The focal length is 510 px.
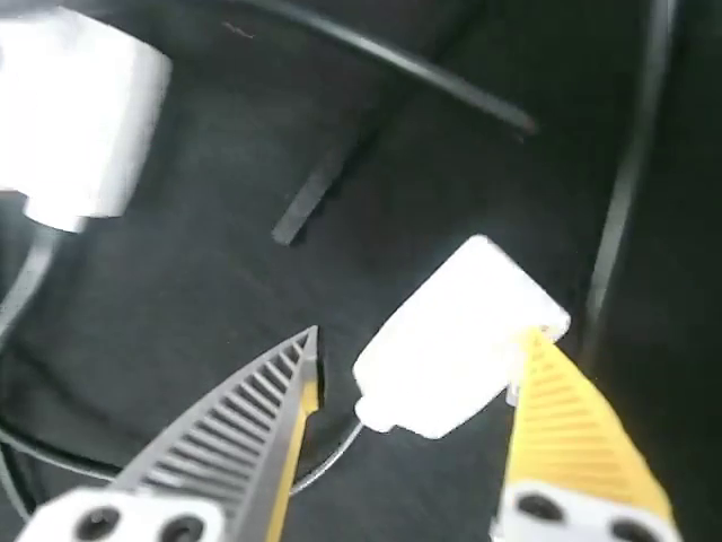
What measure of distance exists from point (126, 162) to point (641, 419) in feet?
0.535

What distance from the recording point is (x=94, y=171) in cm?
14.0

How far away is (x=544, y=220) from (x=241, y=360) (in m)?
0.098

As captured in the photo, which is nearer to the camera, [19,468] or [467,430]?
[467,430]

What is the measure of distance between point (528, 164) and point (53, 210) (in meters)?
0.133

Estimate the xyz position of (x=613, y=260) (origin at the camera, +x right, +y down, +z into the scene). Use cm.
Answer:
(7.2, -0.1, 14.0)

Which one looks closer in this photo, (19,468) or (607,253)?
(607,253)

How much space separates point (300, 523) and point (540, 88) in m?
0.147

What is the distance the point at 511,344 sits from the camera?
0.405 ft

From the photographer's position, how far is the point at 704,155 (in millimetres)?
135

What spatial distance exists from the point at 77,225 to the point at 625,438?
14.8 cm

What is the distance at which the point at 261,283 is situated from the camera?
0.509ft

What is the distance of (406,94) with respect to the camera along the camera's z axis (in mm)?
142

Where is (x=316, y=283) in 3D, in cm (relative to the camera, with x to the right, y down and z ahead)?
(-1.0, 0.6, 15.3)

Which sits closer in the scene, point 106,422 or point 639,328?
point 639,328

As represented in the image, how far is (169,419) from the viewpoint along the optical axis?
0.542ft

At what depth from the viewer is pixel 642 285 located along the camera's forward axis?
14.1 cm

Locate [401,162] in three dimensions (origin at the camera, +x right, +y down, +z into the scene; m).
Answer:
(0.015, -0.029, 0.145)

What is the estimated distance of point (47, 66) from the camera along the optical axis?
133 millimetres

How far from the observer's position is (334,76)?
0.472 feet

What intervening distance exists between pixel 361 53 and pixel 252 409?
0.325ft
